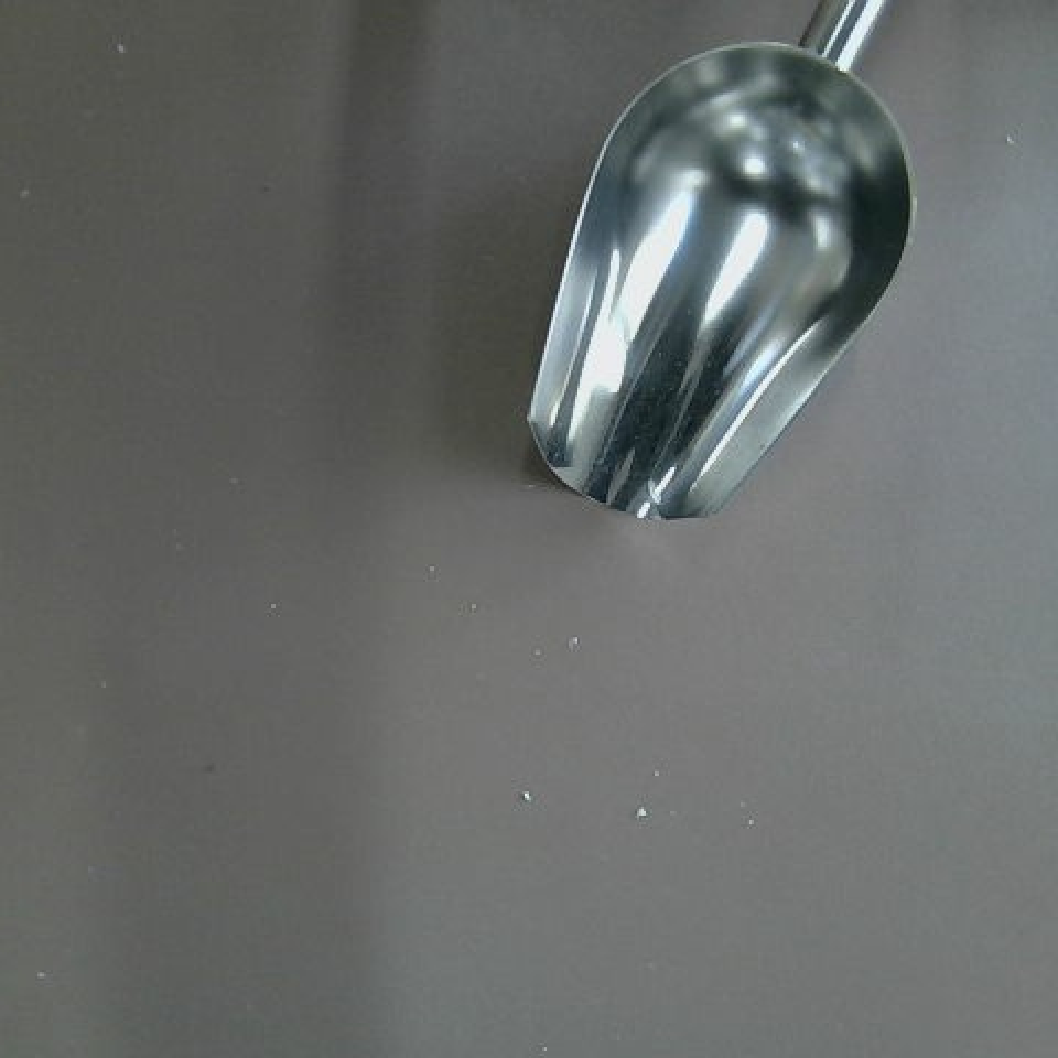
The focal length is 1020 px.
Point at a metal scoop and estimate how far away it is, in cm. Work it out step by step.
Location: (724, 289)
Opposite edges: (582, 199), (881, 299)
Apparent size = √((881 − 582)² + (299 − 199)²) = 315 px
Physical size ≈ 9.6 cm
Depth = focal length × physical size / apparent size = 1020 × 9.6 / 315 = 31.1 cm
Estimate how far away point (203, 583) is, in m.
0.339
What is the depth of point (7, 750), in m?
0.337
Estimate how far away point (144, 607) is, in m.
0.338
